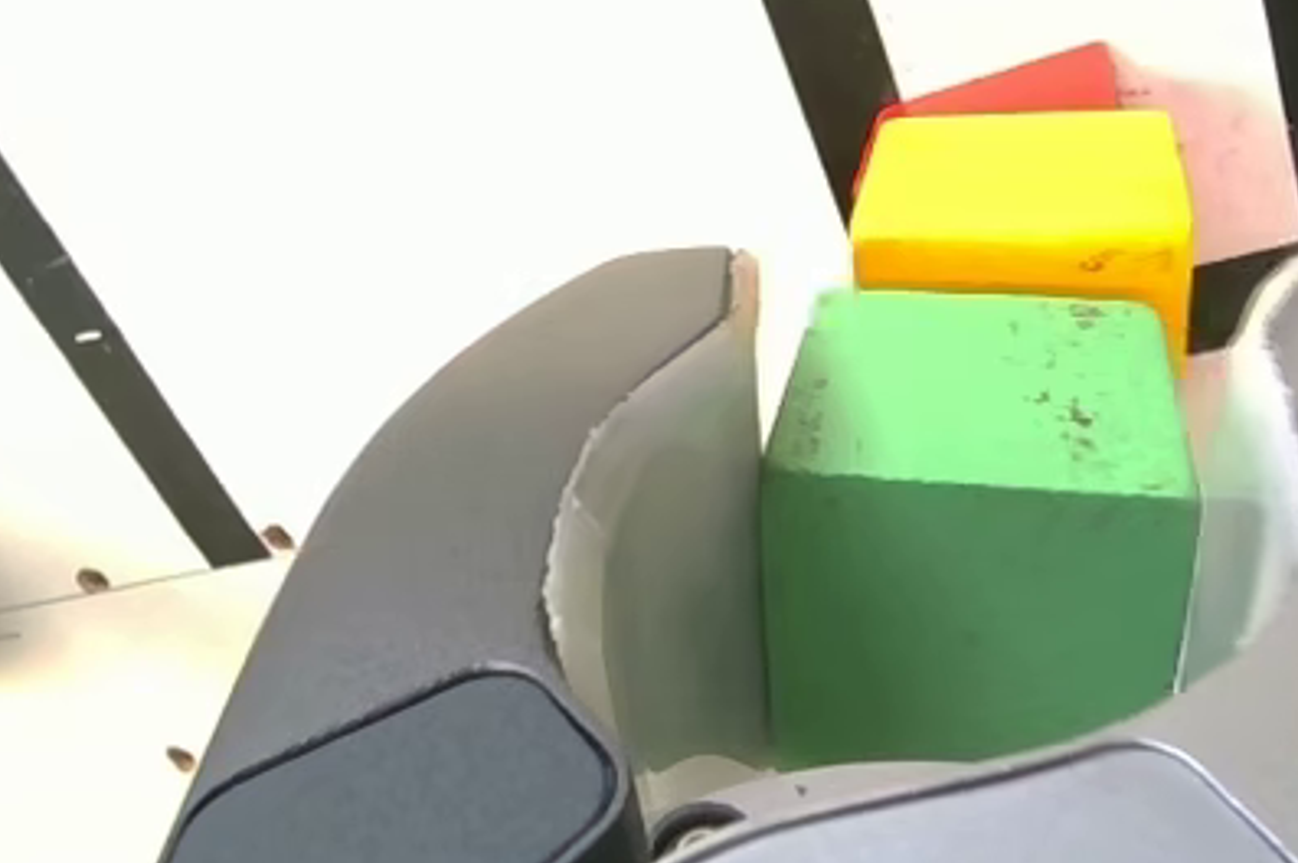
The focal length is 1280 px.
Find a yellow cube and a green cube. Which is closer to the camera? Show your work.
Yellow cube: pixel (1011, 201), depth ≈ 15.8 cm
Green cube: pixel (1028, 495), depth ≈ 11.0 cm
Depths: 11.0 < 15.8
Closer: green cube
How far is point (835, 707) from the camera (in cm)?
12.1
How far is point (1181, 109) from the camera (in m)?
0.218
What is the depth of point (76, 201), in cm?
27.6
